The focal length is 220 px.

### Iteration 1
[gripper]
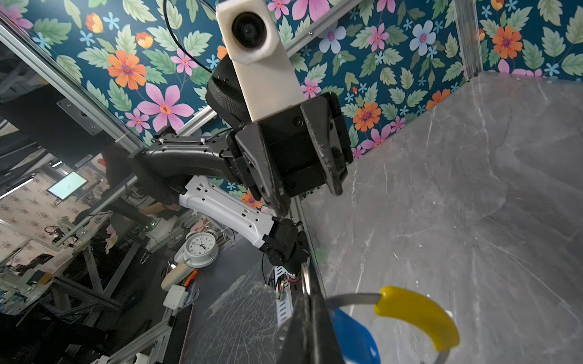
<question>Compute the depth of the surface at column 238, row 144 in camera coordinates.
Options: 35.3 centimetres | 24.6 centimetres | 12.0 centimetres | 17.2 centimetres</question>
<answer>17.2 centimetres</answer>
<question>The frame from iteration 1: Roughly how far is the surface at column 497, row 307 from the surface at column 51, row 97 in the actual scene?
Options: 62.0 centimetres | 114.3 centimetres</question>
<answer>114.3 centimetres</answer>
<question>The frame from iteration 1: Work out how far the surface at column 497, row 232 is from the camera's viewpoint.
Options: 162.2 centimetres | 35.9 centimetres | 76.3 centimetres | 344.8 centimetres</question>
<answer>35.9 centimetres</answer>

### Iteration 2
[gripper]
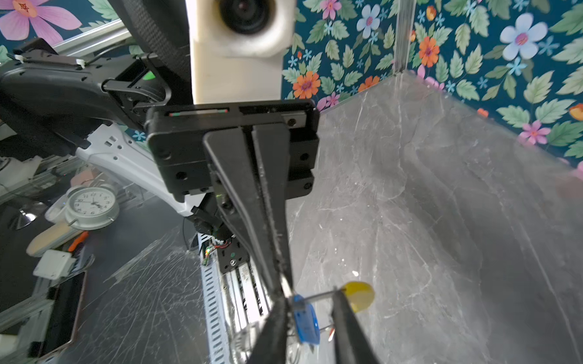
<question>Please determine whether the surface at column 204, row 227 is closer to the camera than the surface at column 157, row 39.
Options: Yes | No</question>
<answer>No</answer>
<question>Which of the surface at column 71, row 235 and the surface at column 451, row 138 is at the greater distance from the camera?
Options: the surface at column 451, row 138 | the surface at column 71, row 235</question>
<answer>the surface at column 71, row 235</answer>
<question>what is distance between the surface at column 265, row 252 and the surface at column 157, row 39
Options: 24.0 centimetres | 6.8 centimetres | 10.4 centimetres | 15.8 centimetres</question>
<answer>15.8 centimetres</answer>
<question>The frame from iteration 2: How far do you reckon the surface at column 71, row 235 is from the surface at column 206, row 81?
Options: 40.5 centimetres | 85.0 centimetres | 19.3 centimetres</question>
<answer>85.0 centimetres</answer>
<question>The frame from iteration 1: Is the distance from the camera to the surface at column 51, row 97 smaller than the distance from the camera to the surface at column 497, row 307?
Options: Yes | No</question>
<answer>No</answer>
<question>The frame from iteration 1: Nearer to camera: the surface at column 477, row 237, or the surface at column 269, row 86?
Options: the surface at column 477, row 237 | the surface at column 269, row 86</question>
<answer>the surface at column 269, row 86</answer>
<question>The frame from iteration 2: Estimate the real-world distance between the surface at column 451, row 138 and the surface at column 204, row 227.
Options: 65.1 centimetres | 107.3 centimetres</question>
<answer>65.1 centimetres</answer>
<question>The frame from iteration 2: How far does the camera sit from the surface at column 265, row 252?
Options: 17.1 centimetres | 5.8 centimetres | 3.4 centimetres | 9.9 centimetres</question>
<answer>9.9 centimetres</answer>
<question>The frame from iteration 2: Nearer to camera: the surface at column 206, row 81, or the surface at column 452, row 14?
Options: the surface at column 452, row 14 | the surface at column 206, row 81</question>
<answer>the surface at column 206, row 81</answer>
